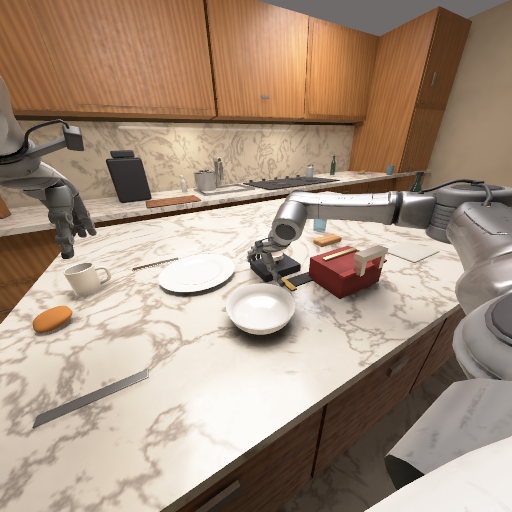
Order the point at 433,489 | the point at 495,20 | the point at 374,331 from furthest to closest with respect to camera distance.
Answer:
the point at 495,20, the point at 374,331, the point at 433,489

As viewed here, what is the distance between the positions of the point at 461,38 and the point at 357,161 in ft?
5.585

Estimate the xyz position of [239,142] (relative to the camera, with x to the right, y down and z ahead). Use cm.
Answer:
(-21.7, -149.5, 267.8)

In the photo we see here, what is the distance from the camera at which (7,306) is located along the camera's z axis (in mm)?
1546

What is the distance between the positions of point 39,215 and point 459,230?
7.940 ft

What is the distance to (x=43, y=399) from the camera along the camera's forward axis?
38.7 cm

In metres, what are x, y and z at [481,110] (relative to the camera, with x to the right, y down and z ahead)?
(3.028, -1.954, 2.729)

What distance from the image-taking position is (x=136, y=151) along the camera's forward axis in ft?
7.269

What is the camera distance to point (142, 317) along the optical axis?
1.888 feet

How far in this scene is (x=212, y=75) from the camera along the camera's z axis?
216.3 cm

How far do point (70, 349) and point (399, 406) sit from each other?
5.046 ft

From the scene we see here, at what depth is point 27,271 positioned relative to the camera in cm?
152.3

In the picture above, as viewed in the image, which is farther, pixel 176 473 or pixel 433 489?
pixel 176 473

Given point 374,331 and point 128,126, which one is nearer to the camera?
point 374,331

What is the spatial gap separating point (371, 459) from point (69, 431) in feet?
4.059

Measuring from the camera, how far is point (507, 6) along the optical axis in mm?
2366

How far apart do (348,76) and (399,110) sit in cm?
85.3

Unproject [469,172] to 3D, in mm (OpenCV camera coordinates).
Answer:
(3122, -1221, 2971)

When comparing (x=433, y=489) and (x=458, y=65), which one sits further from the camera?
(x=458, y=65)

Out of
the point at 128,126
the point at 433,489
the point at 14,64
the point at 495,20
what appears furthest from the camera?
the point at 495,20

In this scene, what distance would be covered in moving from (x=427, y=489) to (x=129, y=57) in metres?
2.739

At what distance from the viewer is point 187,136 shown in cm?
238.2

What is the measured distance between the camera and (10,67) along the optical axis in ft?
4.988
